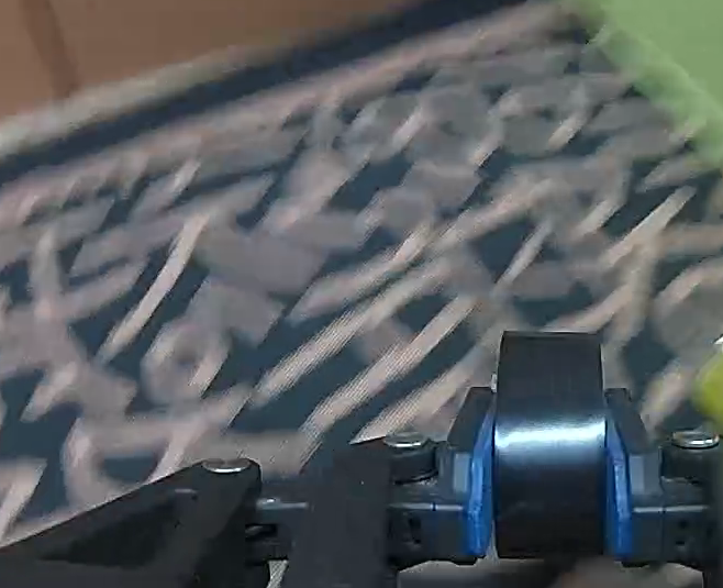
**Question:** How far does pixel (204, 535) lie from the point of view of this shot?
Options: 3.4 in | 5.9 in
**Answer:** 3.4 in

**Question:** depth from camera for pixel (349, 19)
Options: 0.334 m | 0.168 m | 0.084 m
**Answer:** 0.334 m

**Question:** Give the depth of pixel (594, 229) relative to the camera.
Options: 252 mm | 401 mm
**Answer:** 252 mm

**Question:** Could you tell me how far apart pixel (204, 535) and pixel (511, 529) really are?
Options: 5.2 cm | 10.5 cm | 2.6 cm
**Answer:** 5.2 cm

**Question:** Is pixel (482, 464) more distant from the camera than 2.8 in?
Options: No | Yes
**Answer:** Yes

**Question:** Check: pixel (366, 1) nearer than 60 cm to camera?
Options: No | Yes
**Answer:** Yes

